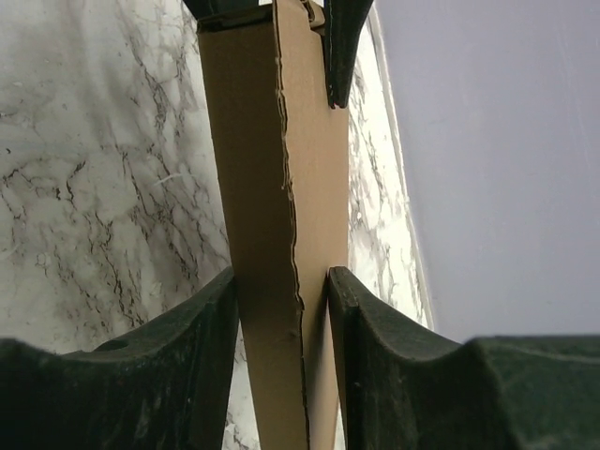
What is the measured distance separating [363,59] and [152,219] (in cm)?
42.3

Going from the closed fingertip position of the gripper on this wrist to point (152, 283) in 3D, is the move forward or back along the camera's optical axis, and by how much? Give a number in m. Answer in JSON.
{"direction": "forward", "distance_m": 0.097}

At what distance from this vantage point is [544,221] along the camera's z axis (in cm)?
50.0

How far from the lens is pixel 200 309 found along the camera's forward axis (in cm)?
9.6

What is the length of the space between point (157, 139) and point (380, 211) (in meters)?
0.33

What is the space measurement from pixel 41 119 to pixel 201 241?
4.93 inches

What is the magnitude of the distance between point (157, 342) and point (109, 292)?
6.89 inches

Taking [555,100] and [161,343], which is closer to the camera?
[161,343]

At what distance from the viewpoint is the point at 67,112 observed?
0.722 ft

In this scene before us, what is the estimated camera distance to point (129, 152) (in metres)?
0.25

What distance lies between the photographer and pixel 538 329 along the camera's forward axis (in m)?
0.52

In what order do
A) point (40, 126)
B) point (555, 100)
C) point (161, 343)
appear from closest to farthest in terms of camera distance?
point (161, 343) < point (40, 126) < point (555, 100)

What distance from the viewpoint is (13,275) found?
190 mm

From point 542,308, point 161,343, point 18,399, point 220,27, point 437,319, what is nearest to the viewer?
point 18,399

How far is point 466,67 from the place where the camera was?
1.762ft

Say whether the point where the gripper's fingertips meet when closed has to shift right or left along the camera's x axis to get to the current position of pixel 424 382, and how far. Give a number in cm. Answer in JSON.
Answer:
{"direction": "right", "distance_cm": 2.2}

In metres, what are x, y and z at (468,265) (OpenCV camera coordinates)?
(0.258, 0.061, 0.569)

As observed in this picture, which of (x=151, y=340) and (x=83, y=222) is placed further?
(x=83, y=222)

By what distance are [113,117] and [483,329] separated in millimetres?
568

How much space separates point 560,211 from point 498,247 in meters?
0.09

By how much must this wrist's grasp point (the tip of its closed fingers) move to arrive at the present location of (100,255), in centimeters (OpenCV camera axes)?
(-11.6, -0.1, 7.5)

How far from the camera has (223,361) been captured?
4.03 inches

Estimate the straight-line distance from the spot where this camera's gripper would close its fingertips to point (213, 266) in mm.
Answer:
150

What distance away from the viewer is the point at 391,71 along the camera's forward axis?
607 millimetres

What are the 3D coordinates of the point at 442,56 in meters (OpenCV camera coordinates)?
(0.213, -0.258, 0.556)

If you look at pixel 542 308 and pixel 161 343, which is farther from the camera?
pixel 542 308

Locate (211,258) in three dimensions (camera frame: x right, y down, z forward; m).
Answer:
(-0.070, 0.024, 0.286)
